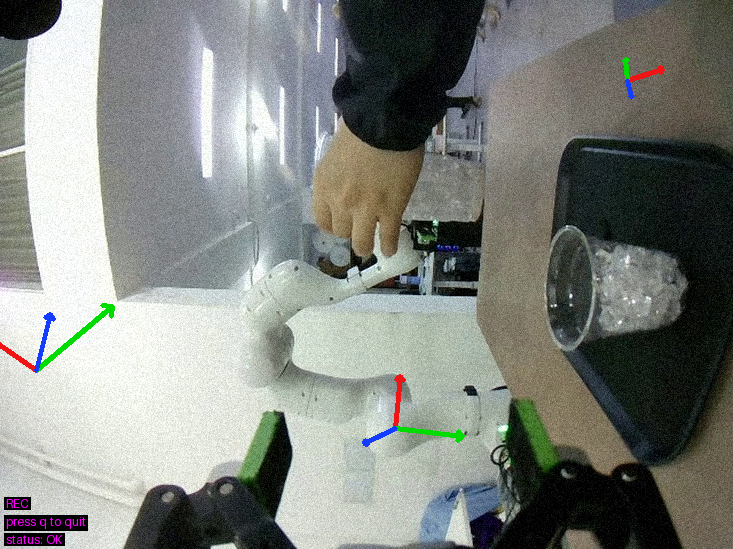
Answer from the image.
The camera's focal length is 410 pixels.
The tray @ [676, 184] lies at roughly 26.3cm from the camera.
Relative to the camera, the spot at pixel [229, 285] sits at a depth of 367.8cm.
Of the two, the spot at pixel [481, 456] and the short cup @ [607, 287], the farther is the spot at pixel [481, 456].
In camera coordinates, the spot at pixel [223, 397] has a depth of 202.2cm.
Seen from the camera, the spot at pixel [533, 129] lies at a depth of 60.2cm.
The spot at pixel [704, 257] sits 23.3cm from the camera.
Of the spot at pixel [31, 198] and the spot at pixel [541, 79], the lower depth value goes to the spot at pixel [541, 79].
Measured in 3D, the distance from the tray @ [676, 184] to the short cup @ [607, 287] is 13.0cm.
